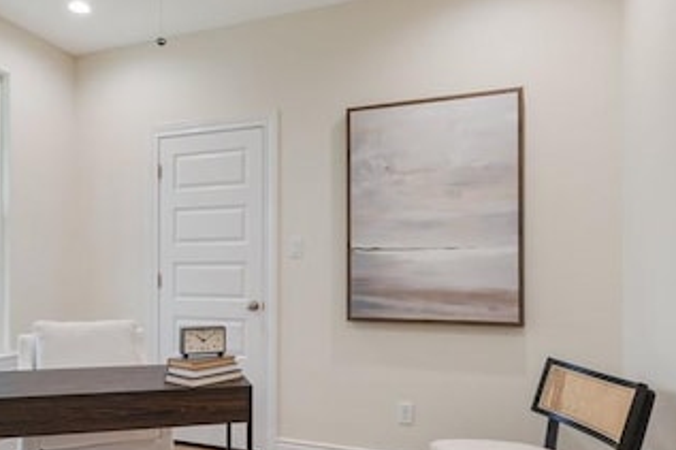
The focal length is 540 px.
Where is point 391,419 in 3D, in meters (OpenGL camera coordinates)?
(0.28, -1.12, -3.03)

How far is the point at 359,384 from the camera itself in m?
3.10

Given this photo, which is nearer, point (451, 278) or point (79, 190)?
point (451, 278)

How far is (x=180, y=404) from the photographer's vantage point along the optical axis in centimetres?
173

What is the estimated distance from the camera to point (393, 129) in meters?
3.15

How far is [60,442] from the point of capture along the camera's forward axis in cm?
186

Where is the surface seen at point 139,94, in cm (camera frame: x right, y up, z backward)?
(-141, 90, -370)

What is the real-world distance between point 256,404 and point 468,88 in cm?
219

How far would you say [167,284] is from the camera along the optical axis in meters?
3.51

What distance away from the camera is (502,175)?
117 inches

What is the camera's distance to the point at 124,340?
7.63 ft

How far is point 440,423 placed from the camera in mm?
2951

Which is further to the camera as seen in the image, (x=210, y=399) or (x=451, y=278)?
(x=451, y=278)

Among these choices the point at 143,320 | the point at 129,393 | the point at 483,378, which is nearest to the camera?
the point at 129,393

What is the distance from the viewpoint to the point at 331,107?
3.31 metres

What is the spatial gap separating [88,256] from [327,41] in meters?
2.22

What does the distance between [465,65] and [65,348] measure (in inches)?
98.8

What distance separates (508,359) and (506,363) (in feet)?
0.08

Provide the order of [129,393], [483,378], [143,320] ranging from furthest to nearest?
[143,320] > [483,378] > [129,393]

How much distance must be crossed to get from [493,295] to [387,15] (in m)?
1.69

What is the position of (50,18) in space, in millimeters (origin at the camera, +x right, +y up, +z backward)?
(-1841, 1297, -3319)

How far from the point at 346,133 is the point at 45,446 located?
7.45 ft

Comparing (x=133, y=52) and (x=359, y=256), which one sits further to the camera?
(x=133, y=52)
